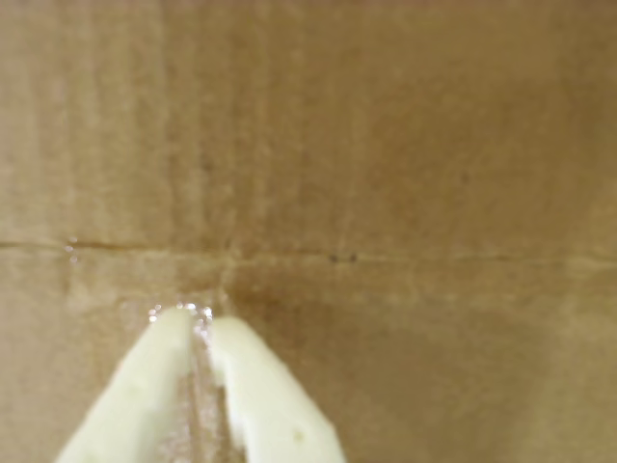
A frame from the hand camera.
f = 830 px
depth reading for the spot at pixel 152,185: 94 millimeters
3D distance between the spot at pixel 504,81 and the spot at pixel 313,186: 24 millimeters
depth reading for the spot at pixel 504,81: 88 millimeters
lens-to-spot at pixel 39,127 distance: 92 millimeters
range to the spot at pixel 313,186: 93 millimeters
measured distance the spot at pixel 588,114 to the spot at pixel 581,388: 34 millimeters
the spot at pixel 588,114 depth: 89 millimeters
